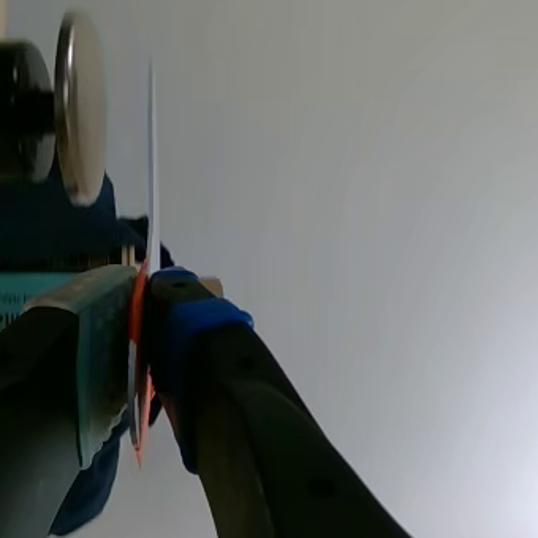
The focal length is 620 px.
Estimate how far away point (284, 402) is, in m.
0.08
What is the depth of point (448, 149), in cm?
103.3
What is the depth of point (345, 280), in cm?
116.7
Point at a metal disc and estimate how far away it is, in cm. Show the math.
Pixel: (81, 108)
Opposite edges: (80, 11), (80, 204)
Span in the image = 204 - 11 = 193 px
Actual span ~ 5.0 cm
Depth = focal length * actual span / span in the image = 620 * 5.0 / 193 = 16.1 cm
